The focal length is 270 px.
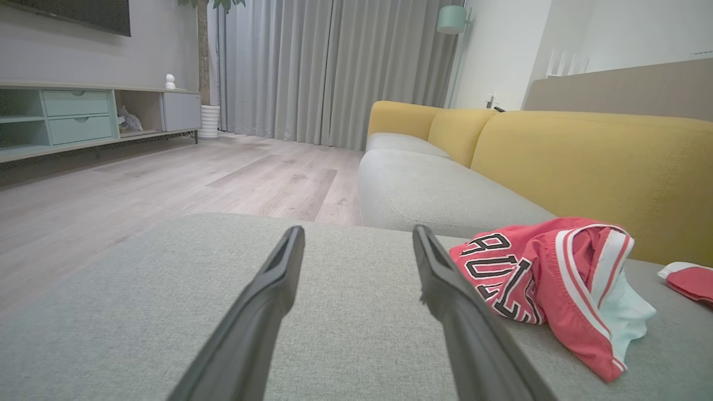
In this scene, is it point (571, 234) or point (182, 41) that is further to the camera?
point (182, 41)

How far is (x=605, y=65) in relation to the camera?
138.1 centimetres

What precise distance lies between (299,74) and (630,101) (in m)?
3.29

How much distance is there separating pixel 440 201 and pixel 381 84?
122.97 inches

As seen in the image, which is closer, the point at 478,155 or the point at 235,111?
the point at 478,155

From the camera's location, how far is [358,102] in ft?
11.53

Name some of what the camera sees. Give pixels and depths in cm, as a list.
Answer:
- garment (549, 278): 25.8 cm

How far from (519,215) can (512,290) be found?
568mm

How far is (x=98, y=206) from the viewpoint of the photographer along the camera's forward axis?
1.20m

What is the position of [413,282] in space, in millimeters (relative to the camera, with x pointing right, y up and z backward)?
(68, -85, -327)

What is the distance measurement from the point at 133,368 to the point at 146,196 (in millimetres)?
1505

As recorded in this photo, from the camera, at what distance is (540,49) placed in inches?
63.32

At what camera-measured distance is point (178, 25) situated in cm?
258.2

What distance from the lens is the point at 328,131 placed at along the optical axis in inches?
143.66

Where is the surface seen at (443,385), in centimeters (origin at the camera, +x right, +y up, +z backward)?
(6.8, -13.6, -21.0)

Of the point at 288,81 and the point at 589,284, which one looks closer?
the point at 589,284

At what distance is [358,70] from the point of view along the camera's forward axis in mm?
3382

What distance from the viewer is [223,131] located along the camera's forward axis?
12.066 feet
